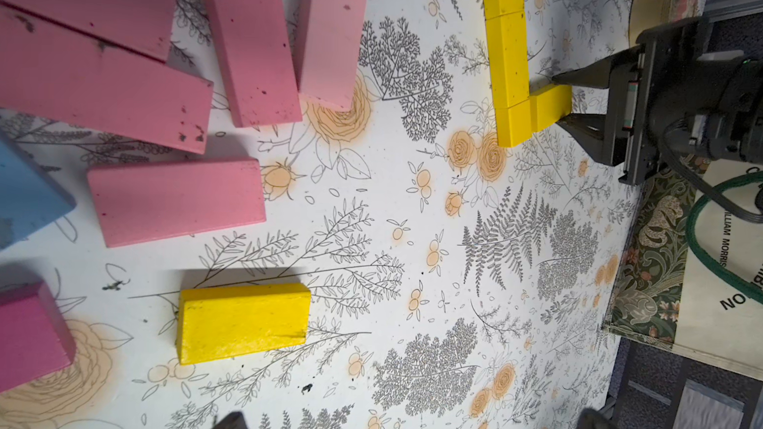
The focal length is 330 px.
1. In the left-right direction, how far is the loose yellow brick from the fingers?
0.081 m to the left.
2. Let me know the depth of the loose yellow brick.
About 0.167 m.
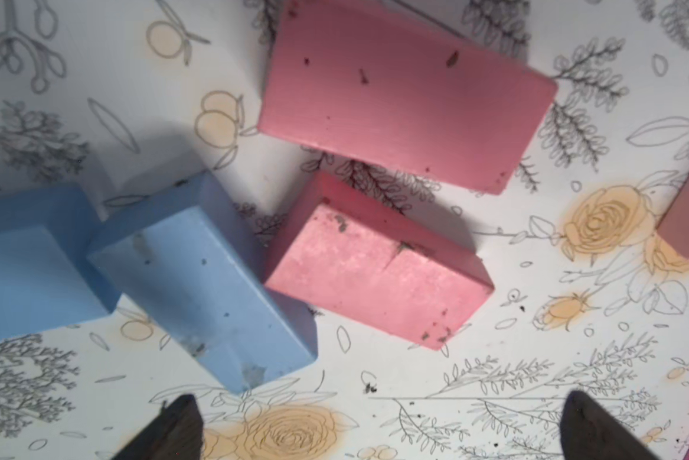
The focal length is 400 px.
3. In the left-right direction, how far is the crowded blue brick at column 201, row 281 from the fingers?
0.043 m to the left.
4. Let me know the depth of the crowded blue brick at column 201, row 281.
About 0.098 m.
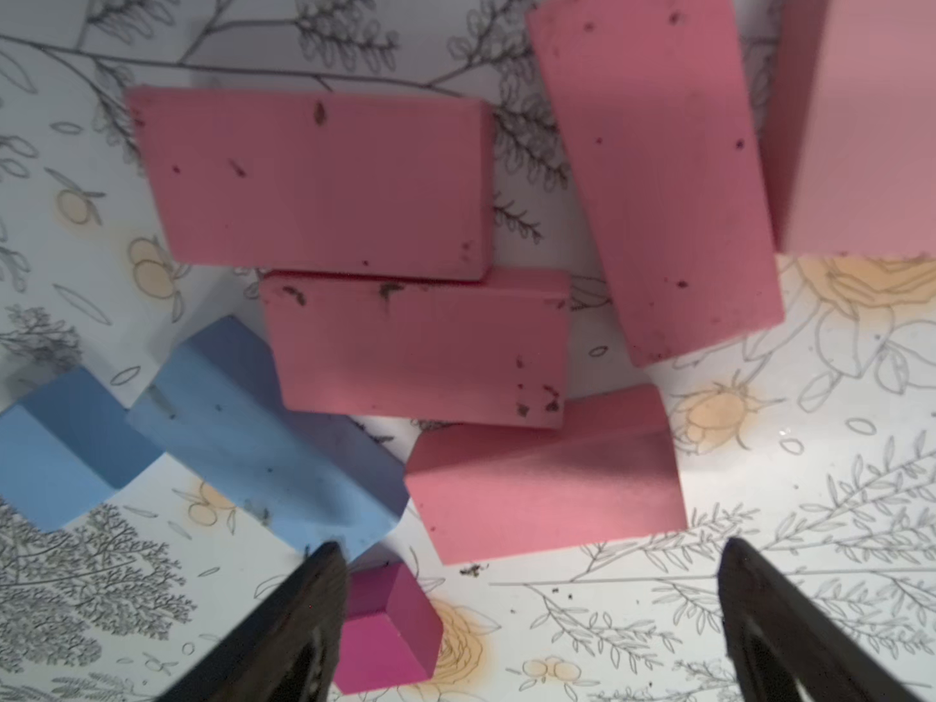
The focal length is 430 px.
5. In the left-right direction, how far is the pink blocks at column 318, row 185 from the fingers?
0.036 m to the left.
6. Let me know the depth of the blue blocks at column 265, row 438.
About 0.096 m.
